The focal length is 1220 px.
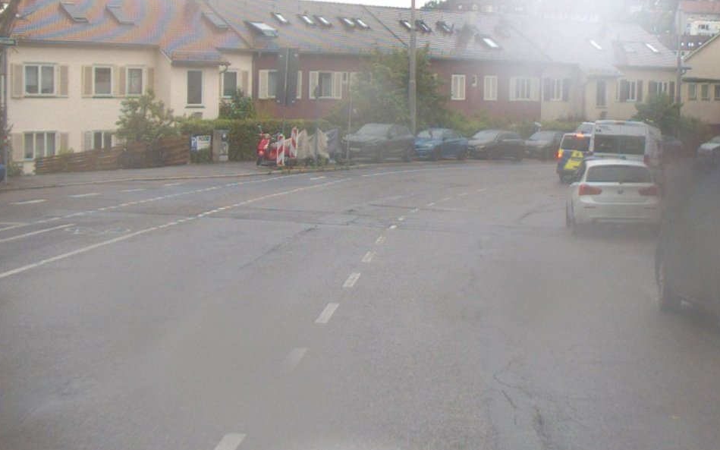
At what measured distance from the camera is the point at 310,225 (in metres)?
22.7

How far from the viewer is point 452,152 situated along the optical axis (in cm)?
5726

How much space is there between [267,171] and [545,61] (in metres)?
39.7

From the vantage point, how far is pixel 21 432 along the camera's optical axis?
681 cm

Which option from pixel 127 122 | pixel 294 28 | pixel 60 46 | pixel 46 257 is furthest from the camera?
pixel 294 28

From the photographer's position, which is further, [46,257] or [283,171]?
[283,171]

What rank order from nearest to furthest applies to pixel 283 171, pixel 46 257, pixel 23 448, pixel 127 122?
pixel 23 448 → pixel 46 257 → pixel 283 171 → pixel 127 122

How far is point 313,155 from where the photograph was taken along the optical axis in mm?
46643

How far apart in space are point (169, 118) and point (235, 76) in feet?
43.1

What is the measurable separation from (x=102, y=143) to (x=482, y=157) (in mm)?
18286

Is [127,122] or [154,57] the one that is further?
[154,57]

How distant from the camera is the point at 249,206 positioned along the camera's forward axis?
89.1 ft

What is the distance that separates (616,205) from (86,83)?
39.4 meters

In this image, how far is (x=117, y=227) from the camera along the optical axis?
20533 millimetres

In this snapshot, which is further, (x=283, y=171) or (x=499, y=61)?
(x=499, y=61)

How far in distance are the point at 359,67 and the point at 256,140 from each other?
21922mm

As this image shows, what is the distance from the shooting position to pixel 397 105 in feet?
196

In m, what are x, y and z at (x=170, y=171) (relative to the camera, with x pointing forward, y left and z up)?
(40.64, 6.18, 1.68)

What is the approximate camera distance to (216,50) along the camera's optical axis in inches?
2430

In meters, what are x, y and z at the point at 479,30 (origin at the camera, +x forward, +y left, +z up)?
(78.59, -7.69, 11.99)

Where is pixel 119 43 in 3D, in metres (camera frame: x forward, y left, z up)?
(58.56, 11.31, 8.19)

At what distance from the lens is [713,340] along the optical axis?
33.4 ft

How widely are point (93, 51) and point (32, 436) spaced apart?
53008mm
